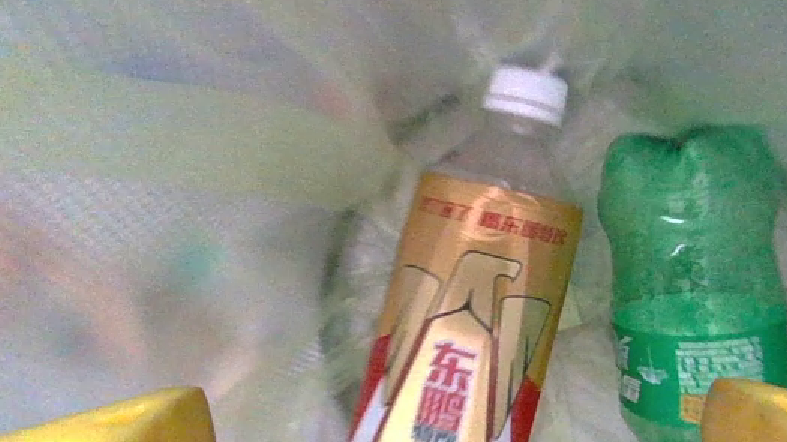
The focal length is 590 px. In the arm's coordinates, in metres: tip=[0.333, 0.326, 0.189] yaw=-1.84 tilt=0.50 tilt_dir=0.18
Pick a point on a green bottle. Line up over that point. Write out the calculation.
Green bottle: pixel (691, 201)
Spot straight below the gripper: (528, 297)
Gap right in the picture ~ 0.056 m
Gap up in the picture ~ 0.031 m
Picture right, in the arm's axes = (cos(yaw), sin(yaw)) = (cos(-1.84), sin(-1.84)) = (-0.266, -0.964)
Picture up, in the arm's axes = (-sin(yaw), cos(yaw)) = (0.964, -0.266)
Move = gap right * picture right + gap up * picture up = 0.056 * (-0.266, -0.964) + 0.031 * (0.964, -0.266) = (0.015, -0.062) m
New position = tip + move = (0.333, 0.326) + (0.015, -0.062) = (0.348, 0.264) m
Length of the move = sqrt(0.015**2 + (-0.062)**2) = 0.064 m
Lined up before moving (within 0.02 m)? 0.064 >= 0.02, so no
